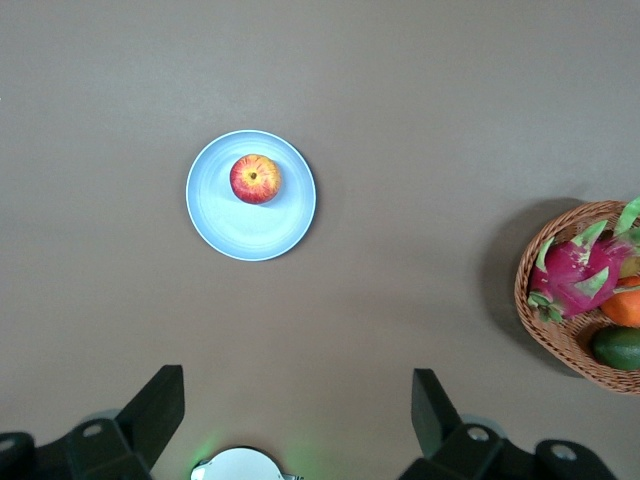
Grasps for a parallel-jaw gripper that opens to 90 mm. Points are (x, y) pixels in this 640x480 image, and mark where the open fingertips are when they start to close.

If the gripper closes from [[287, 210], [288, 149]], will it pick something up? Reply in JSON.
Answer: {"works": false, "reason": "slips"}

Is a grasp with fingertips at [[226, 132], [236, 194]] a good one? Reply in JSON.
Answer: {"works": false, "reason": "finger_hits_object"}

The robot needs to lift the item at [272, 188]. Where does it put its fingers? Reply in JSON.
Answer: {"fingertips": [[253, 148], [261, 209]]}

